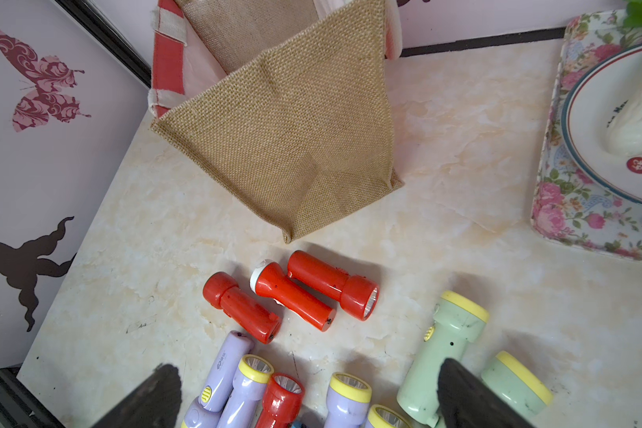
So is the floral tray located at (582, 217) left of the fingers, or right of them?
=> right
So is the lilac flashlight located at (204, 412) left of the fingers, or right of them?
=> left
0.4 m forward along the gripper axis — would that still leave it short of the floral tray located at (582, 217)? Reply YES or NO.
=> NO
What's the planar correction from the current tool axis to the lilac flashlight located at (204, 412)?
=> 134 mm left, 257 mm down
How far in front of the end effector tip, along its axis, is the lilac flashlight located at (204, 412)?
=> 138 mm
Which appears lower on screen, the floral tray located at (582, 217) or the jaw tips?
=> the jaw tips
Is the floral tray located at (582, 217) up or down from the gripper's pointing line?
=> down
